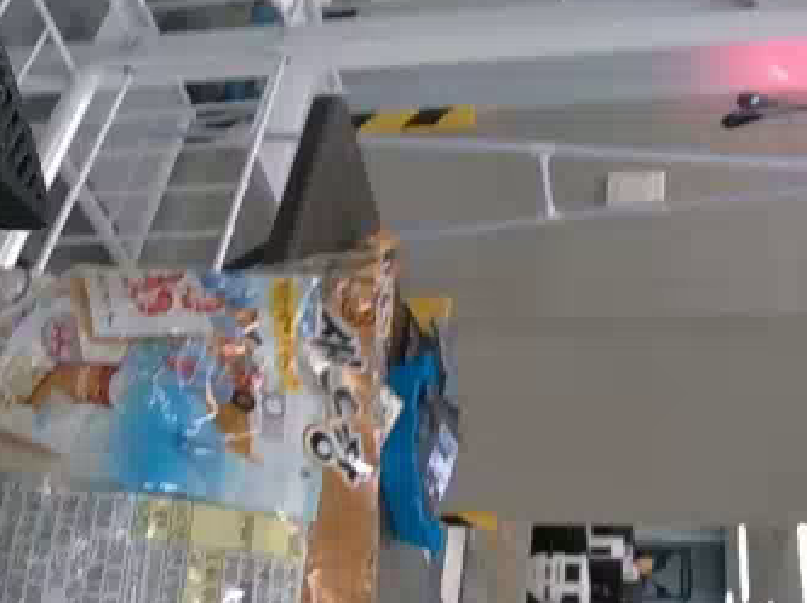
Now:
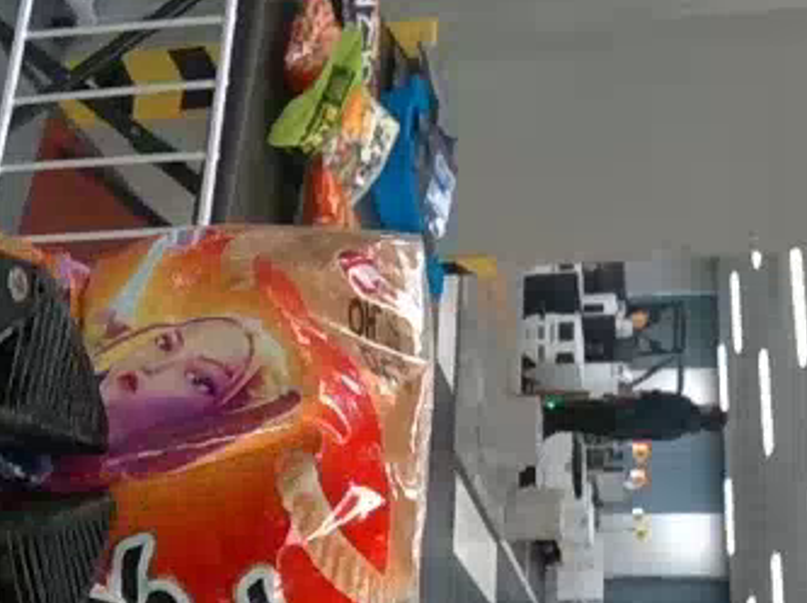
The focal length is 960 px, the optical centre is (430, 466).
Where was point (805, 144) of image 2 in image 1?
[799, 430]
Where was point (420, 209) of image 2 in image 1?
[421, 476]
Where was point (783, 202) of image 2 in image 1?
[780, 481]
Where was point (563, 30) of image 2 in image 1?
[568, 317]
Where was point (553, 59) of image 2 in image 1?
[559, 341]
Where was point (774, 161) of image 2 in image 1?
[769, 443]
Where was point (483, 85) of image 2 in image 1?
[492, 360]
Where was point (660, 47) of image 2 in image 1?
[659, 337]
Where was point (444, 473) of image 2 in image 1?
out of view
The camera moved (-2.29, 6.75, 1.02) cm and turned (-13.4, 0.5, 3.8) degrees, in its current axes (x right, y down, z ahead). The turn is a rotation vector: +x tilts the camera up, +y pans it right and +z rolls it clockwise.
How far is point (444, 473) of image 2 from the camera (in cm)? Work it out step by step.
In image 1: out of view, so can't triangulate
Estimated depth ≈ 575.9 cm
